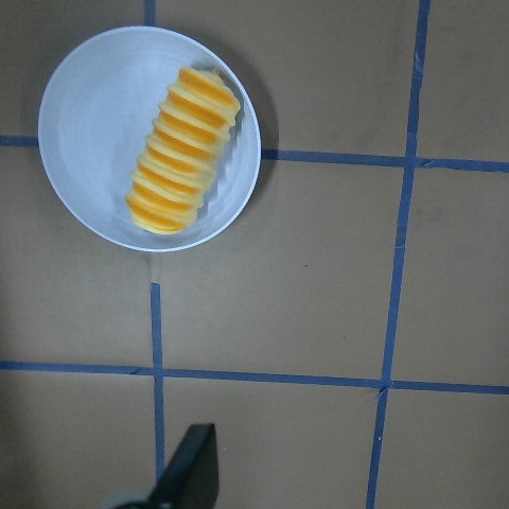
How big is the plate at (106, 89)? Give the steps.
Real span ≈ 20.0 cm
Opposite edges: (149, 27), (149, 250)
Span in pixels = 250 - 27 = 223 px
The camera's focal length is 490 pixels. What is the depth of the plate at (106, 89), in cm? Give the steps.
Distance = focal length × real span / span in pixels = 490 × 20.0 / 223 = 43.9 cm
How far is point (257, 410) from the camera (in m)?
0.546
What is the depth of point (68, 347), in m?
0.525
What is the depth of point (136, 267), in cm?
50.4
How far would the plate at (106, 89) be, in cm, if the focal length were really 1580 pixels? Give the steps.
Distance = focal length × real span / span in pixels = 1580 × 20.0 / 223 = 141.7 cm
